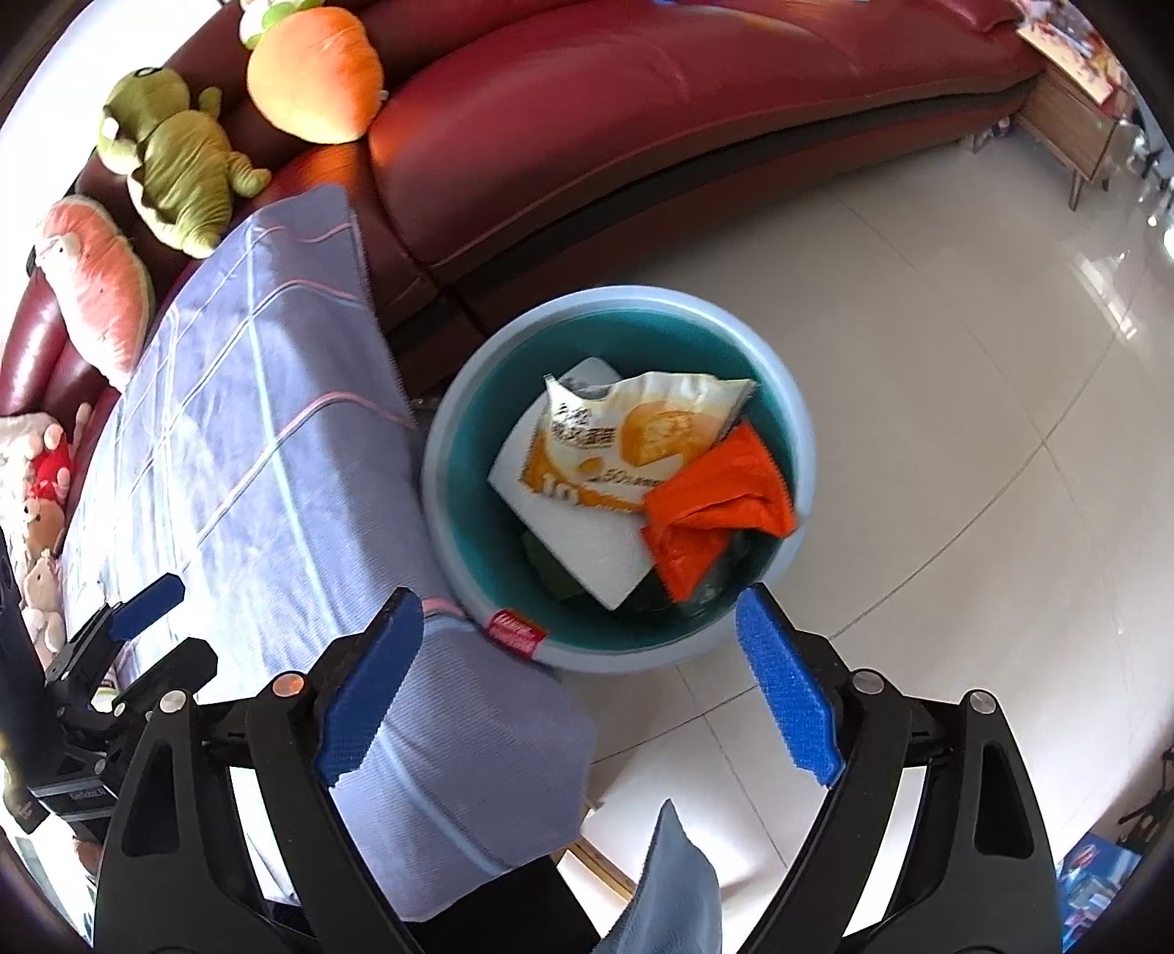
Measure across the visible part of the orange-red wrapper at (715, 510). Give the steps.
Physical size ≈ 8.3 cm
Endpoints: (649, 552), (778, 471)
Apparent size = √((778 - 649)² + (552 - 471)²) = 152 px
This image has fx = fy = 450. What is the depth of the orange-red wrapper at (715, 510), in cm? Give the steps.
Depth = focal length · physical size / apparent size = 450 · 8.3 / 152 = 24.6 cm
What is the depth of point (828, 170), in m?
0.58
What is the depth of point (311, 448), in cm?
23.6
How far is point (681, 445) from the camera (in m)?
0.26
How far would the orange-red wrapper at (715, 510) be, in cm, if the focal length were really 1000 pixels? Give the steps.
Depth = focal length · physical size / apparent size = 1000 · 8.3 / 152 = 54.6 cm
